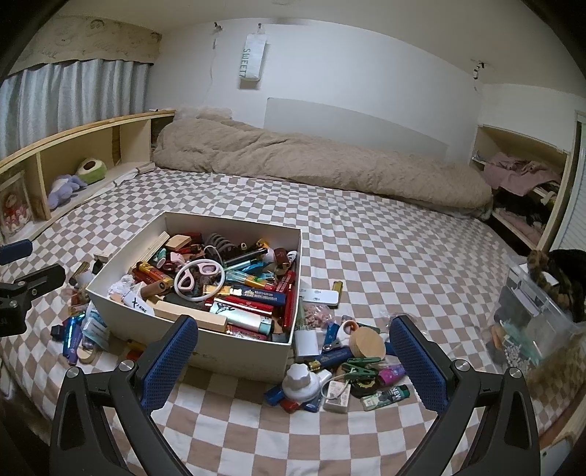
In camera coordinates, the point at [250, 426] has a depth of 21.8 centimetres.
Comparing how far the point at [238, 383] and the point at [426, 140] are from the camera, the farther is the point at [426, 140].
Relative to the camera, the point at [222, 399] sits at a depth of 24.6 centimetres.
In camera coordinates, the point at [306, 248] has a depth of 59.5 centimetres.
In this image, the depth of the point at [138, 99] is roughly 95.4 centimetres.
The distance from the camera to the point at [215, 399] is 24.3 centimetres.
